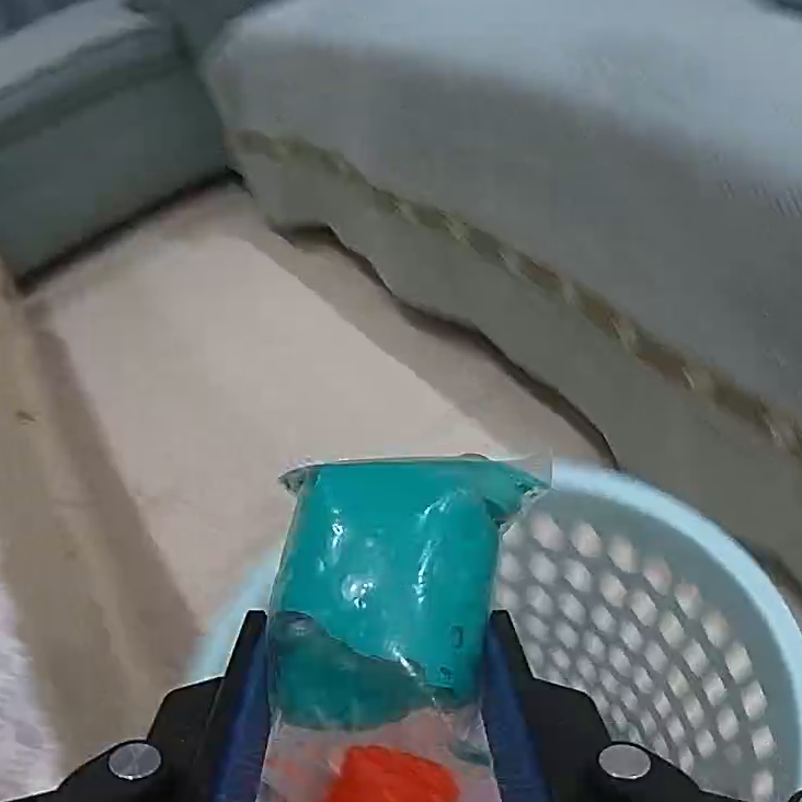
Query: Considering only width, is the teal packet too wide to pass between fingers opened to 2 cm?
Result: yes
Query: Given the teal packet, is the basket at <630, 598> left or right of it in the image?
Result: right
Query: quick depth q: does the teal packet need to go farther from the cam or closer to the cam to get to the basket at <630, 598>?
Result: farther
